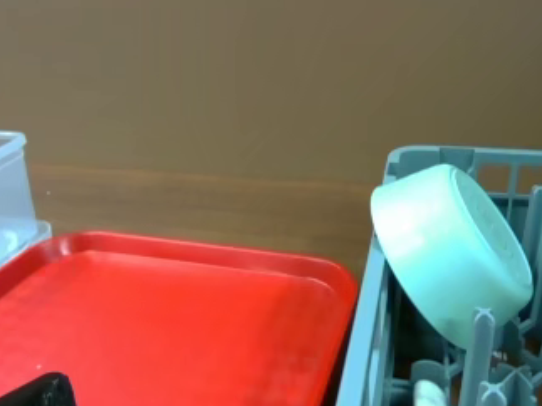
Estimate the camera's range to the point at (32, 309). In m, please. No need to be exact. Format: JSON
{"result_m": 0.45}
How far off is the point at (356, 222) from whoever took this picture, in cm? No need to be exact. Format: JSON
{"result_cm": 55}
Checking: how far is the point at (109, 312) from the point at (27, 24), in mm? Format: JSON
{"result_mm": 411}
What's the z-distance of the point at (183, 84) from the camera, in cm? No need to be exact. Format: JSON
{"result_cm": 65}
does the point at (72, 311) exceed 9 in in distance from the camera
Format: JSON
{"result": true}
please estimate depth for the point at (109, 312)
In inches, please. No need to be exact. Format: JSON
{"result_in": 17}
